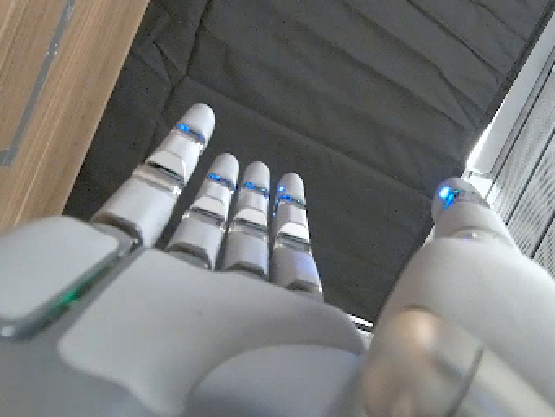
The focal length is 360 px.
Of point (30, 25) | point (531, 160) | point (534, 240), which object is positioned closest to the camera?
point (30, 25)

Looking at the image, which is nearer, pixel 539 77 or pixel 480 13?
pixel 480 13

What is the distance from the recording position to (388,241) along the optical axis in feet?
3.31

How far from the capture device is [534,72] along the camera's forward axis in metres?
1.73

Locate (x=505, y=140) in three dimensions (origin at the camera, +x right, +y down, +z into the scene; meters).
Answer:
(1.203, -0.329, 1.766)

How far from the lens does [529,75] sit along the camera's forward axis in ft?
5.74

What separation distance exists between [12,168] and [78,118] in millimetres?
148

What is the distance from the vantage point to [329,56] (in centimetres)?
80.1

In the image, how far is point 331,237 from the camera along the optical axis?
0.96 m

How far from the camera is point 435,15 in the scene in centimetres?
81.9

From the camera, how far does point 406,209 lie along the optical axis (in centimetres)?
98.3

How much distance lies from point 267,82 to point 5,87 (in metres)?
0.52

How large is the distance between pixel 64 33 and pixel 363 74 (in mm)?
621

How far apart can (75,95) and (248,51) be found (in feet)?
1.20

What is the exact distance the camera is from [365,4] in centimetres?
78.0

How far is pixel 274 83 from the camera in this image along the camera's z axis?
2.612 feet

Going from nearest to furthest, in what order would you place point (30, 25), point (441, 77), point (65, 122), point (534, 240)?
point (30, 25) < point (65, 122) < point (441, 77) < point (534, 240)

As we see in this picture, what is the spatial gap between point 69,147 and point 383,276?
83.0 cm

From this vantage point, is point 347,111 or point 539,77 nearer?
point 347,111

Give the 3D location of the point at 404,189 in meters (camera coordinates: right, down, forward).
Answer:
(0.354, -0.049, 0.962)

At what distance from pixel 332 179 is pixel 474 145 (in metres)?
0.42

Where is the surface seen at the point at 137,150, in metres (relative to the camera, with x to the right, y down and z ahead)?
(-0.287, -0.114, 0.780)

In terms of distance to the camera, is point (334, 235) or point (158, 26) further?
point (334, 235)
